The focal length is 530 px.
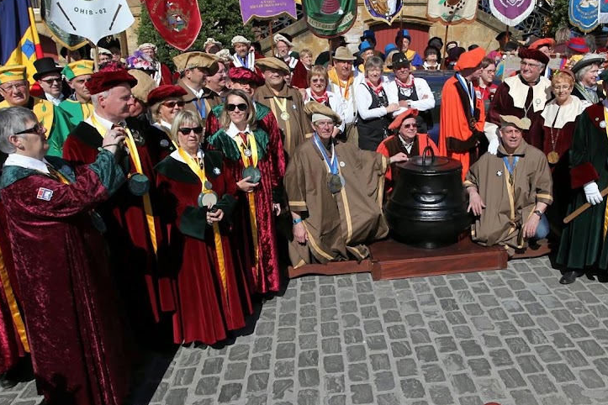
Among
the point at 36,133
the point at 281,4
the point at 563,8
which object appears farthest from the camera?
the point at 563,8

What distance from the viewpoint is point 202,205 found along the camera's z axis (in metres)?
4.20

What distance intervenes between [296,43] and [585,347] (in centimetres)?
1204

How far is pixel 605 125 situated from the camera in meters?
4.67

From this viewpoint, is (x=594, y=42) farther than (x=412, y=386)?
Yes

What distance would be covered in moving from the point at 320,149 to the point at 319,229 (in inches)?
32.7

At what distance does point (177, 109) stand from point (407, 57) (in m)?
7.56

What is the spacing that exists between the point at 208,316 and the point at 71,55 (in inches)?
360

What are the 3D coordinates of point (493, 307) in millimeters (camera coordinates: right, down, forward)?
(1754, 977, 4641)

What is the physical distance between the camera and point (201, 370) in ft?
14.0

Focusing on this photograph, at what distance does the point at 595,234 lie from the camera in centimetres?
480

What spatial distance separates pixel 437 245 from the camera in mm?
5525

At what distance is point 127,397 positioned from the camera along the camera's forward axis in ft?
12.8

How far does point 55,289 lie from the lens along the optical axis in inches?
133

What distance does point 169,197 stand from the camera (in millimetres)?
4288

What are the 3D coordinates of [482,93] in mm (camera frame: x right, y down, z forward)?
(2385, -1450, 6732)

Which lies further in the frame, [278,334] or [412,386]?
[278,334]

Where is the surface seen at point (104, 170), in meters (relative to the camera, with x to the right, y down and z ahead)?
(-1.18, -0.20, 3.45)

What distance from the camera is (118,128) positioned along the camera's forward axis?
3908 mm

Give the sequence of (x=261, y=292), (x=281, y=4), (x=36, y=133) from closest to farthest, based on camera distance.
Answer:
(x=36, y=133), (x=261, y=292), (x=281, y=4)

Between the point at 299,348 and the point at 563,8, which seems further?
the point at 563,8

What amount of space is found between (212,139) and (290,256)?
1.72 metres

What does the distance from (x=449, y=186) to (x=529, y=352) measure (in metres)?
1.95
